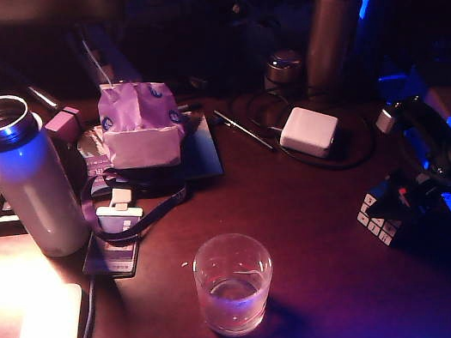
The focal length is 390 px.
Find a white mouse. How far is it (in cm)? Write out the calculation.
Pixel: (48, 336)
Opposite edges: (20, 331), (76, 337)
Apparent span = sqrt((76 - 20)**2 + (337 - 331)**2) = 56 px
Actual span ~ 6.0 cm
Depth = focal length * actual span / apparent span = 390 * 6.0 / 56 = 41.8 cm
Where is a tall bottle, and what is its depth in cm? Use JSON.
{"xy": [8, 139], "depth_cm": 35.6}
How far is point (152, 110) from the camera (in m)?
0.562
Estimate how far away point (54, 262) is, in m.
0.490
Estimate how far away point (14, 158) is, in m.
0.367
